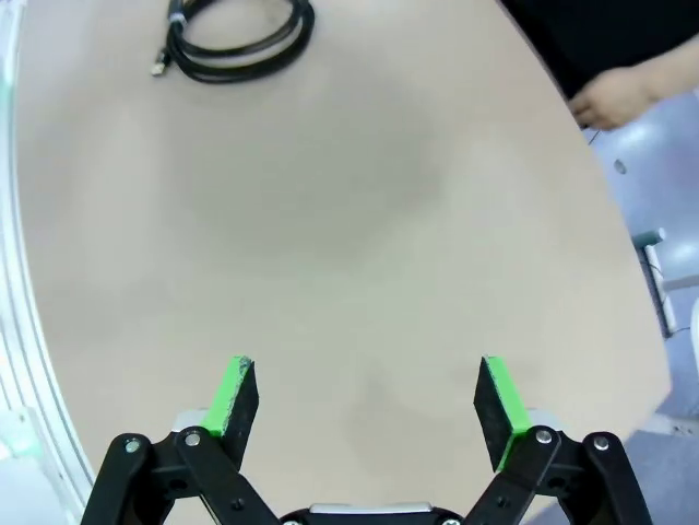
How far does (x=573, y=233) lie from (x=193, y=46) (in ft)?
1.39

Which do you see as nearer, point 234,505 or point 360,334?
point 234,505

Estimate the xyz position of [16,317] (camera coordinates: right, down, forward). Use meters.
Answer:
(-0.444, 0.061, 0.389)

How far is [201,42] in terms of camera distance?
336 mm

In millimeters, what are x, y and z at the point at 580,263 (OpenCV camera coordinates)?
(236, -9, 360)

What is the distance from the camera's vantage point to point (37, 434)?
0.36m

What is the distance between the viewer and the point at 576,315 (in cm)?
35.0

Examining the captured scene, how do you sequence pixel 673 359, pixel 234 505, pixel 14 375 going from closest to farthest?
pixel 234 505 → pixel 14 375 → pixel 673 359

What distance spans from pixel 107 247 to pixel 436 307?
28.5 cm

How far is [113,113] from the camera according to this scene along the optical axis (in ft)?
1.02

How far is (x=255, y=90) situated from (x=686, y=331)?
6.684 feet

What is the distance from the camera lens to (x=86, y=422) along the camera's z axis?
264 mm

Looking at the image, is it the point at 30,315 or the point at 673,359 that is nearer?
the point at 30,315

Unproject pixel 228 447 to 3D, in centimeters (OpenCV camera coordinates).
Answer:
(-3.4, 4.8, 9.8)

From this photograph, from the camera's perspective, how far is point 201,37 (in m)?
0.34

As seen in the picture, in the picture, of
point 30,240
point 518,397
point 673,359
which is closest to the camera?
point 518,397

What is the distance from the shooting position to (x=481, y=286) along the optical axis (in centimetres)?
33.8

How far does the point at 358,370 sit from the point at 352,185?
0.506 feet

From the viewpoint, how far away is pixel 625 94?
0.44 metres

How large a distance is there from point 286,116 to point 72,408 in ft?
1.05

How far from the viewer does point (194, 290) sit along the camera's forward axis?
0.981 feet

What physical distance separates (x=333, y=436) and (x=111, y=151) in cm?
31.7

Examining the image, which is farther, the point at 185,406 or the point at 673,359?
the point at 673,359
